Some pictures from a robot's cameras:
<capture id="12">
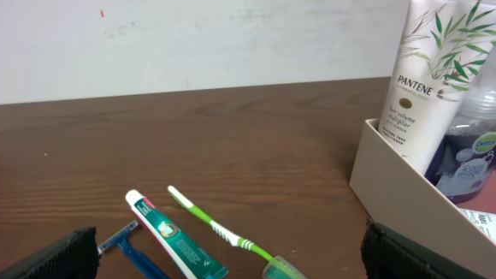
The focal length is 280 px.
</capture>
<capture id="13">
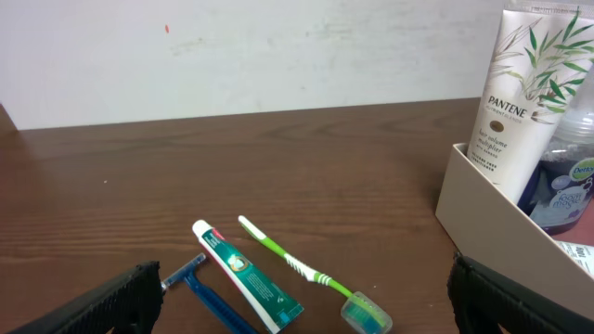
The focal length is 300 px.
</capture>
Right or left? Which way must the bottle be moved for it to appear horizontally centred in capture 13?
Left

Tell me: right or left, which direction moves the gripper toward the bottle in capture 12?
Right

